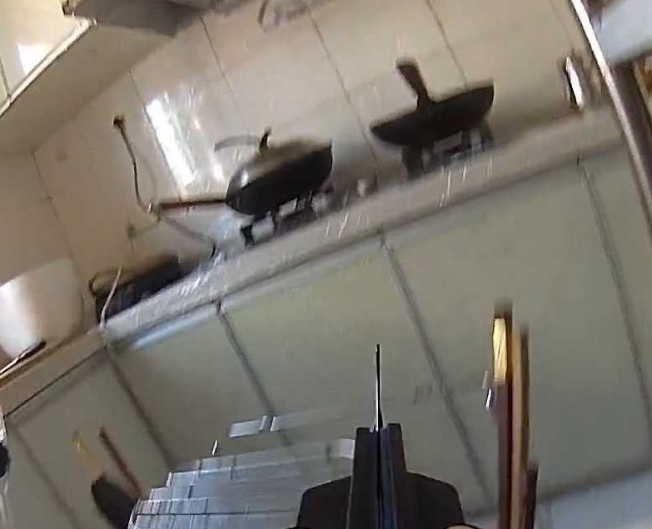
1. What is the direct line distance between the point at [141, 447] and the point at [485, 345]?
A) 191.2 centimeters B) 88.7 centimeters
B)
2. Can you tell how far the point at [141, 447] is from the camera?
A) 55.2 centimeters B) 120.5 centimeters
B)
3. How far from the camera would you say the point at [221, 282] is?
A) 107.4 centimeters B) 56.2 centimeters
A)
